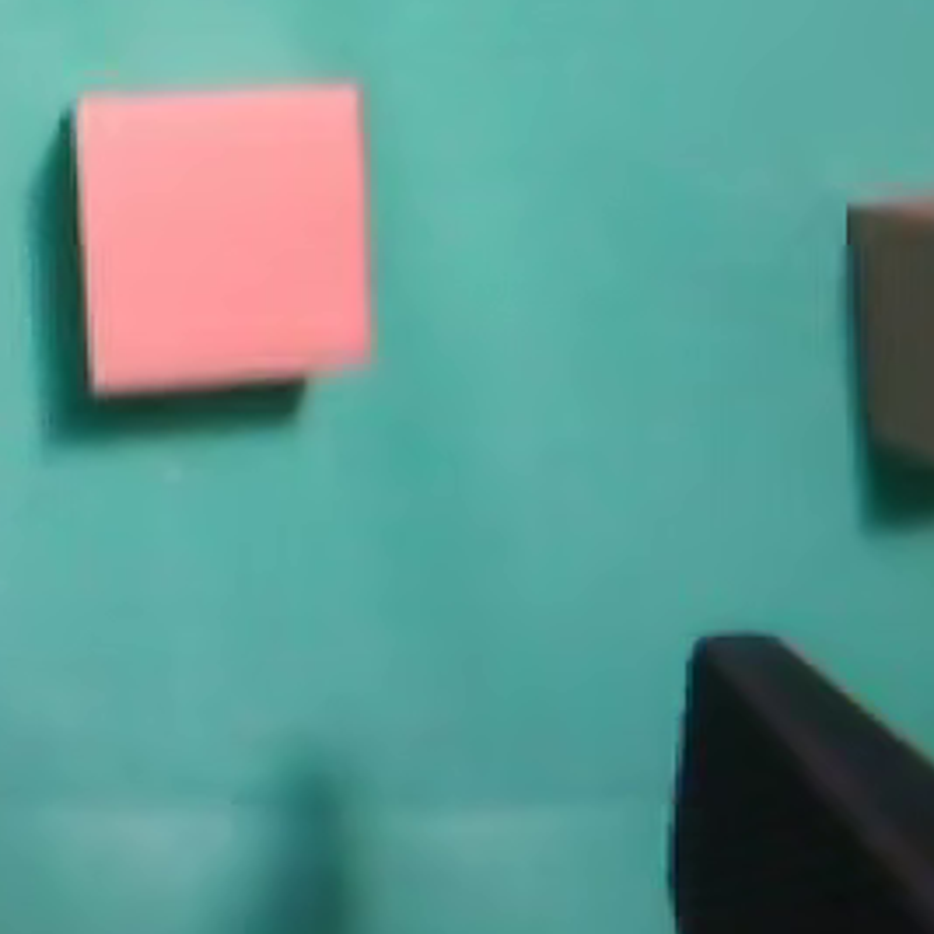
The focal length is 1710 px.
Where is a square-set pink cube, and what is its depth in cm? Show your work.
Pixel: (218, 197)
Edges: (216, 93), (231, 383)
Apparent span = sqrt((231 - 216)**2 + (383 - 93)**2) = 290 px
Actual span ~ 3.1 cm
Depth = focal length * actual span / apparent span = 1710 * 3.1 / 290 = 18.3 cm
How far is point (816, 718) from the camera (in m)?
0.102
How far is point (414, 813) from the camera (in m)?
0.217
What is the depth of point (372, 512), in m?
0.213
